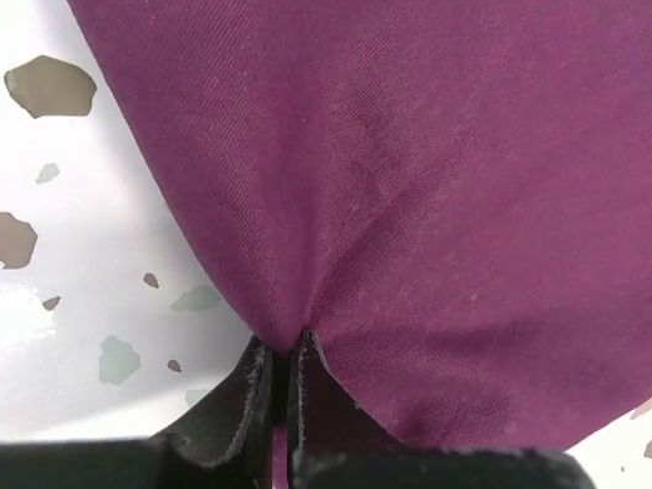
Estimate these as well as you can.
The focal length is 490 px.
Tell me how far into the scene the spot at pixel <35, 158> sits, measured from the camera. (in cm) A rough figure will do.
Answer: Roughly 12 cm.
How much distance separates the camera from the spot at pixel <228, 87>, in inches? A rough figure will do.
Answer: Roughly 5 in.
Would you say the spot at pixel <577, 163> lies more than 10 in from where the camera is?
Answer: Nope.
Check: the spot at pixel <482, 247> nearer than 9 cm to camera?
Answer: Nope.
